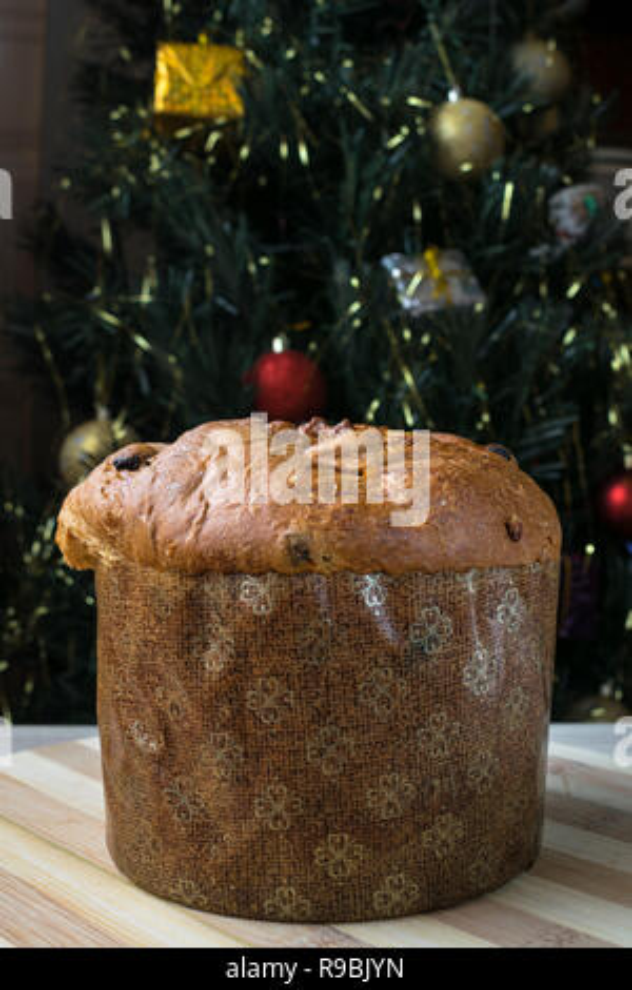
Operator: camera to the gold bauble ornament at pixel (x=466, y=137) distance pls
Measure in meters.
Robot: Around 1.017 m
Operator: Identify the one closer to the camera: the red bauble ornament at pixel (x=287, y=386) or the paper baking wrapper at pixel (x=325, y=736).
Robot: The paper baking wrapper
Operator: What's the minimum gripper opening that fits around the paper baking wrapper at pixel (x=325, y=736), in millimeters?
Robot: Around 176 mm
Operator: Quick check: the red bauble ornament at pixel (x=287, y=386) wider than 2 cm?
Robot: Yes
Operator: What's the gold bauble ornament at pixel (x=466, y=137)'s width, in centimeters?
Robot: Around 5.0 cm
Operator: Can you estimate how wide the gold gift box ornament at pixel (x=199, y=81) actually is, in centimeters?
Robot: Around 5.3 cm
